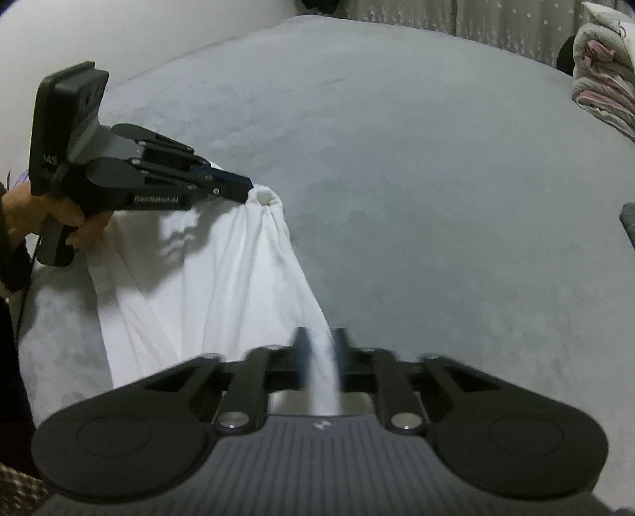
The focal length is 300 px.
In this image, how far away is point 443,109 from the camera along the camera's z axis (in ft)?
1.211

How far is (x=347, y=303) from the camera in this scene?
18.8 centimetres

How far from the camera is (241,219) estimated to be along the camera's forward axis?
7.97 inches

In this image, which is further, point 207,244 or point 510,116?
point 510,116

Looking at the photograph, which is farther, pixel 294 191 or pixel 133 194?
pixel 294 191

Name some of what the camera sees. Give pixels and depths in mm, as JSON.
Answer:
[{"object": "white garment", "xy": [222, 278], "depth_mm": 172}]

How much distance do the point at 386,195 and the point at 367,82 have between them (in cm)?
33.1

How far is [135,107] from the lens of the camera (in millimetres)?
560

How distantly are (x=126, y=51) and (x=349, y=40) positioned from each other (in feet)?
4.448

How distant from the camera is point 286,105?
0.404 meters

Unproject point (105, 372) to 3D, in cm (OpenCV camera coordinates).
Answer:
(-16.8, 8.5, 17.3)

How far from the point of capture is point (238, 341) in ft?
0.492

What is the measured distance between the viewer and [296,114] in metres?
0.376

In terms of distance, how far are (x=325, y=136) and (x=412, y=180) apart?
0.126m

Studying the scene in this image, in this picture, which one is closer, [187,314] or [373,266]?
[187,314]

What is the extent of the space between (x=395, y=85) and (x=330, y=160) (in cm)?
28.4

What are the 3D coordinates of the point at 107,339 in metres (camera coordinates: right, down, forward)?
(-0.146, 0.053, 0.159)

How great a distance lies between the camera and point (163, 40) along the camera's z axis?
1.214m
